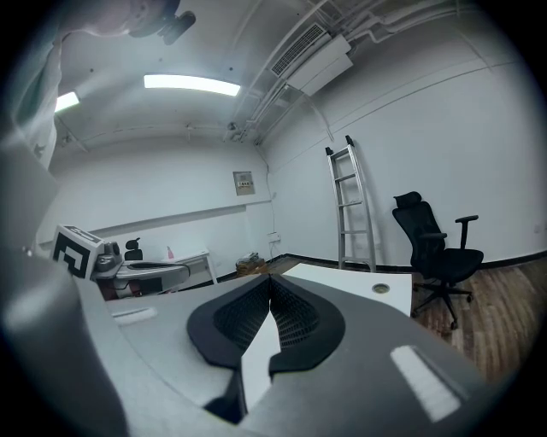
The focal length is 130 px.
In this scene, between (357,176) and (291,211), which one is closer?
(357,176)

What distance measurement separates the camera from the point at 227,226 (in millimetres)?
2375

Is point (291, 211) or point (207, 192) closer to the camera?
point (207, 192)

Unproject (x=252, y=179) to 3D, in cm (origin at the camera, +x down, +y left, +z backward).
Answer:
(-72.8, 48.9, -265.9)

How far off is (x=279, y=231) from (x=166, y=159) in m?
2.687

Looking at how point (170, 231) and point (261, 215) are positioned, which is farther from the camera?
point (261, 215)

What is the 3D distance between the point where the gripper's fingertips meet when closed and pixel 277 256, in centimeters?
286.8

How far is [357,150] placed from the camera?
53.32 inches

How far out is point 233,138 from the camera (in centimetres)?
239.7

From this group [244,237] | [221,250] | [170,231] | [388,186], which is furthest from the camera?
[244,237]

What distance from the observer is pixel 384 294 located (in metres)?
0.291

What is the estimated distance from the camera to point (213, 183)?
2.210 m

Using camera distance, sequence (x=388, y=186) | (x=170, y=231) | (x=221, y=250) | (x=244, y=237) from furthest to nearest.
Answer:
(x=244, y=237), (x=221, y=250), (x=170, y=231), (x=388, y=186)

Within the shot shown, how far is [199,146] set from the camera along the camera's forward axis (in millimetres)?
2093

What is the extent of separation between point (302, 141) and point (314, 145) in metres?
0.263

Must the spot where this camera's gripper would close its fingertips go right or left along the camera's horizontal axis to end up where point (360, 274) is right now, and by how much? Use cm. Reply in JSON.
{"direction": "right", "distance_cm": 36.5}

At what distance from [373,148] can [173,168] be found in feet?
9.773

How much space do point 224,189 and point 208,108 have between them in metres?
1.465

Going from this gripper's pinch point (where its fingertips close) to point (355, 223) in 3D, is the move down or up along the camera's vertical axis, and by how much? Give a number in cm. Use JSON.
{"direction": "down", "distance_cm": 7.2}

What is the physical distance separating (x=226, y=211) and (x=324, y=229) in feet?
5.864

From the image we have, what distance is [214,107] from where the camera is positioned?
65.24 inches

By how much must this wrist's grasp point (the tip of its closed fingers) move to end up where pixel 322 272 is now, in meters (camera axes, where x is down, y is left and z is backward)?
(0.238, -0.239, -0.478)

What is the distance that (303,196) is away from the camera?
2192 mm

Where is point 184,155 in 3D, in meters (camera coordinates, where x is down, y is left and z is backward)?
(-1.057, 1.658, -1.933)

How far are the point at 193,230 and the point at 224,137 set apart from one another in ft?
6.094

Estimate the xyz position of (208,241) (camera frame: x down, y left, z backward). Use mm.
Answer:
(496, 1210, -2162)

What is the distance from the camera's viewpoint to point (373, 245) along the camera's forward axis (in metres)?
1.220
